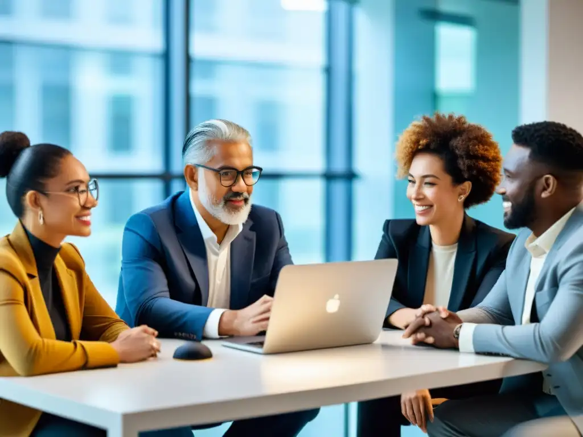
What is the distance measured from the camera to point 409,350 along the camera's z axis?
8.49 feet

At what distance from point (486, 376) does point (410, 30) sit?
5.52 meters

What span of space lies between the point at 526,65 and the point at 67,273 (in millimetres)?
4912

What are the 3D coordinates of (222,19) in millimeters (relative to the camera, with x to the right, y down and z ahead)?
(-567, -1636, 7352)

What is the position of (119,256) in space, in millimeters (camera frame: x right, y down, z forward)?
(-1324, 296, 6895)

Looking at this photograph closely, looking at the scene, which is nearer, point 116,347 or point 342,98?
point 116,347

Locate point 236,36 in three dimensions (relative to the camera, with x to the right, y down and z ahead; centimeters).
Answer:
(-46, -151, 743)

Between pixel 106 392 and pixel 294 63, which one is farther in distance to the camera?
pixel 294 63

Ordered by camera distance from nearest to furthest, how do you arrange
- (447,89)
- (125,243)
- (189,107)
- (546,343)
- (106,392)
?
(106,392) → (546,343) → (125,243) → (189,107) → (447,89)

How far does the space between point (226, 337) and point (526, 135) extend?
43.2 inches

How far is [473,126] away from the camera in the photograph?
3.37 metres

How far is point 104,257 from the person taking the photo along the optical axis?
691 cm

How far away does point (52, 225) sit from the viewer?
236 cm

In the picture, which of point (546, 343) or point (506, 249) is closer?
point (546, 343)

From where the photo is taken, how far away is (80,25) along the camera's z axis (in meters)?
6.41

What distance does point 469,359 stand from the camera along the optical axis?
2451 mm

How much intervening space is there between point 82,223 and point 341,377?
0.81 metres

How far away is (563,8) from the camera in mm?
6406

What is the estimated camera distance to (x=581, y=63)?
6469mm

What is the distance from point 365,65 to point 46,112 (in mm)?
2751

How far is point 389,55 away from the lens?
24.7ft

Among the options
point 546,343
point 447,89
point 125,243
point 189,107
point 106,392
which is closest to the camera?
point 106,392

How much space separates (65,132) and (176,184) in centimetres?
94
